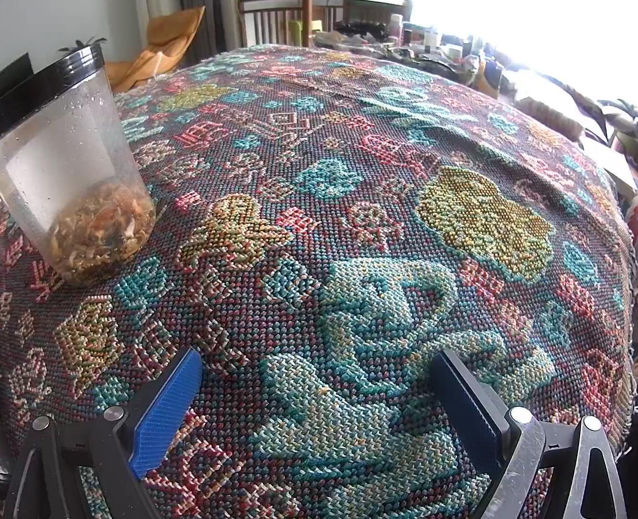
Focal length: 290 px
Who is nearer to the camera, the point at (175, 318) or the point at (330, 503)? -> The point at (330, 503)
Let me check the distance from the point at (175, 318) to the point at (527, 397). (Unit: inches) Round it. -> 7 inches
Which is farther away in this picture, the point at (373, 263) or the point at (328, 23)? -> The point at (328, 23)
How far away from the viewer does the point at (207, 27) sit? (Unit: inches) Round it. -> 67 inches
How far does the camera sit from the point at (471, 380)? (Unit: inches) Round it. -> 3 inches
